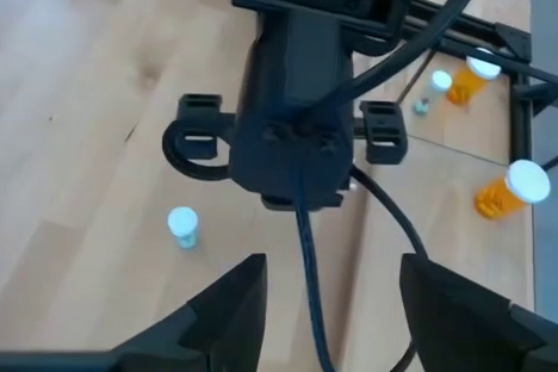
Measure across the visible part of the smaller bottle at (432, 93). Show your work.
Real size ≈ 6.8 cm
Edges: (421, 115), (445, 72)
Apparent size = √((445 - 421)² + (115 - 72)²) = 49 px
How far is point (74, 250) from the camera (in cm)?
38.7
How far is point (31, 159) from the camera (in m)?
0.414
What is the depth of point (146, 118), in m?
0.458
